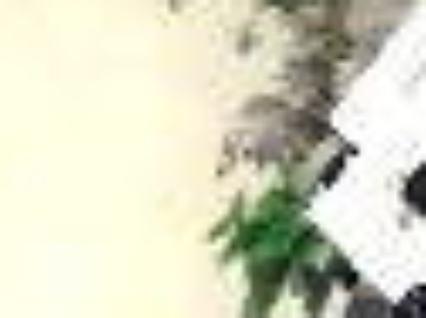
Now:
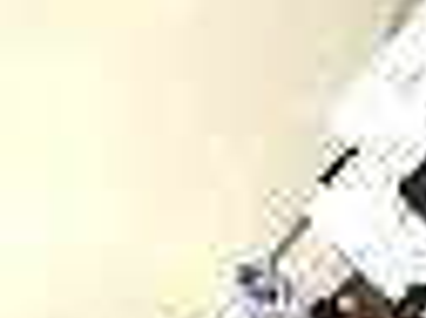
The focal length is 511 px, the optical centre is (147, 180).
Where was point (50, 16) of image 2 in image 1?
out of view
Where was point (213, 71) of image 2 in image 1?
[98, 242]
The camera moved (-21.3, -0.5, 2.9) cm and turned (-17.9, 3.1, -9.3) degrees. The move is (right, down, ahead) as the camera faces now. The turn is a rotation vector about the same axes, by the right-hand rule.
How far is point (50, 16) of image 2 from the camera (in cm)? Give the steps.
Match in image 1: out of view, so can't triangulate
Depth ≈ 75.7 cm
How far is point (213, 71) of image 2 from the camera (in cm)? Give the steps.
Match in image 1: (98, 242)
Lens distortion: small
With the camera's turn undone = (98, 242) rotated by (17.9, -3.1, 9.3) degrees = (73, 70)
Parallax in x = 73 − 213 = -140 px
Pixels from centre = 73 − 147 = -74 px
Depth = (focal length × move right − pixels from centre × move ahead) ÷ parallax = (511 × (-21.3) − (-74) × 2.9) ÷ (-140) = (-10884.3 − (-214.6)) ÷ (-140) = -10669.7 ÷ (-140) = 76.2 cm
